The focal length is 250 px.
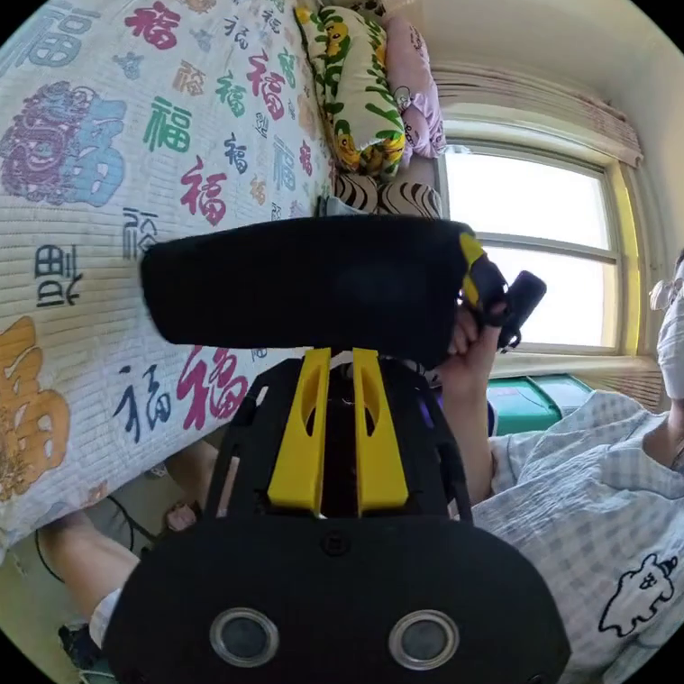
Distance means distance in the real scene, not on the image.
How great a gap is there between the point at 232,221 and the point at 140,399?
33.6 centimetres

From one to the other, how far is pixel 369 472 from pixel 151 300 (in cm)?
29.6

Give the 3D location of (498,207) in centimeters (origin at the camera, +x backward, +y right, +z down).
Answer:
(-137.1, 105.2, -90.4)

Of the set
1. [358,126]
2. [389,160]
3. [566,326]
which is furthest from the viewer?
[566,326]

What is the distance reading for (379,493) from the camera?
6.1 cm

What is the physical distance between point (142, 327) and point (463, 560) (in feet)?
1.135

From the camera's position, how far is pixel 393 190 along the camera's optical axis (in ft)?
3.516

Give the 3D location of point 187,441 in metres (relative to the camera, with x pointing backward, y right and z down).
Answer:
(-0.318, -0.229, 0.146)

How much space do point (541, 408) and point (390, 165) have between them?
4.238ft

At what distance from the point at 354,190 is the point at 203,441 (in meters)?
1.118

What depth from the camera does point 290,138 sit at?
1.913ft

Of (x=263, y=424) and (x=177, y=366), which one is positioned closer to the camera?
(x=263, y=424)

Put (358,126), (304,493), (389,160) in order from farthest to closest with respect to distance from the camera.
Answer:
(389,160)
(358,126)
(304,493)

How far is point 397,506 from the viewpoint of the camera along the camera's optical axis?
0.059 m

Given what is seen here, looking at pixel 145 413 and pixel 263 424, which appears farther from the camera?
pixel 145 413

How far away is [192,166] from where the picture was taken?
29.2cm

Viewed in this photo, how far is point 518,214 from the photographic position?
1.346 metres

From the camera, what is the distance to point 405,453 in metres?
0.072

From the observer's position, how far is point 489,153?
1.292 metres

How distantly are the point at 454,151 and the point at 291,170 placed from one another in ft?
4.031

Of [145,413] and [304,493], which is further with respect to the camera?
[145,413]

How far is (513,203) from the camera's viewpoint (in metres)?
1.341

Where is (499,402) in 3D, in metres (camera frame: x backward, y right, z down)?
(-0.917, 0.657, 0.249)
